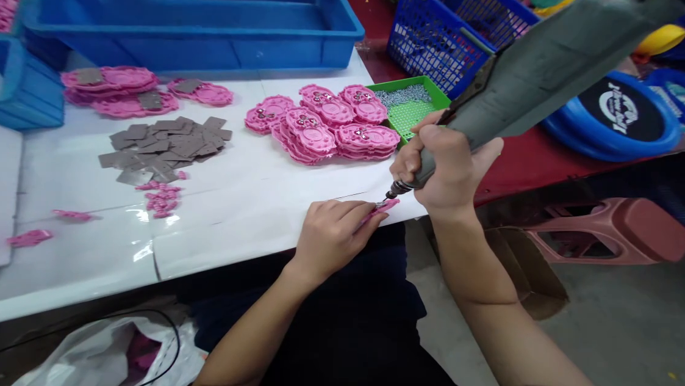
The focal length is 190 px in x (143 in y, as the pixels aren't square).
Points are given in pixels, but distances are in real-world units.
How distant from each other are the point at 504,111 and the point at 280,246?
0.911ft

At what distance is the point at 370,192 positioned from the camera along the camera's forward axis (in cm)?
29.3

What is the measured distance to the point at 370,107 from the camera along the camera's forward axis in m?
0.313

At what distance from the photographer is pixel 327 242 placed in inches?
8.16

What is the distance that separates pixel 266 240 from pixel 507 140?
52.4cm

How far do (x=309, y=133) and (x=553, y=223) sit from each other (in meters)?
1.159

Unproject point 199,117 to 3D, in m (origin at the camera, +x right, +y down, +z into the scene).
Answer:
(-0.223, -0.156, 0.316)

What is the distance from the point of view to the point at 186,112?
12.46 inches

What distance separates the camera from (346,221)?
21.1 cm

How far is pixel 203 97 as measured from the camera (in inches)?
12.64

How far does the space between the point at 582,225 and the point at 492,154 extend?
109.5cm

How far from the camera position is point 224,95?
328 mm

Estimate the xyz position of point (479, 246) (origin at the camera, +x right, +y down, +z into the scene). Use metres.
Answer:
(0.151, 0.078, 0.204)

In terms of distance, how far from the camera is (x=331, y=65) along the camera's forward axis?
379mm

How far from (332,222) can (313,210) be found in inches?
2.01

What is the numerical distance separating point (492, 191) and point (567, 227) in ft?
2.801

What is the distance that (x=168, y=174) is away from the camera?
27.5cm

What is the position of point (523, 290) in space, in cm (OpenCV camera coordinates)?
(94.6, 67.3, 95.7)
